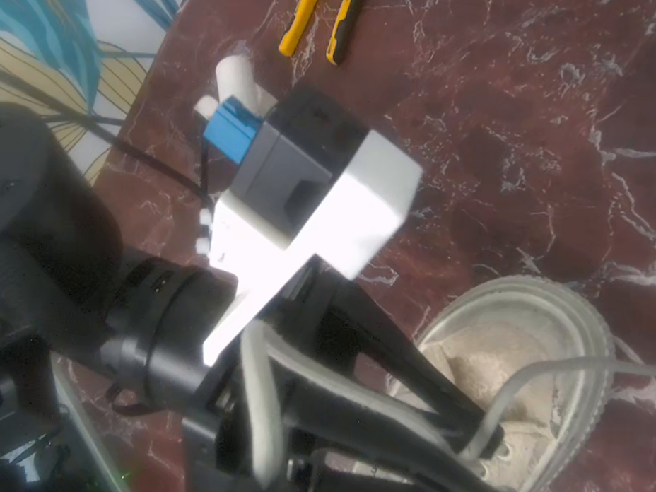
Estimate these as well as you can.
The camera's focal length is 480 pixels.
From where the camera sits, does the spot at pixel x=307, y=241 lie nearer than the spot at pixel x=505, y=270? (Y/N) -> Y
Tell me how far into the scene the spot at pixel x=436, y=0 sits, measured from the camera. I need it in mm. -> About 397mm from the camera.
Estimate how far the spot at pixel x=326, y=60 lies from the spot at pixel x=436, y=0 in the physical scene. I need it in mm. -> approx 101mm
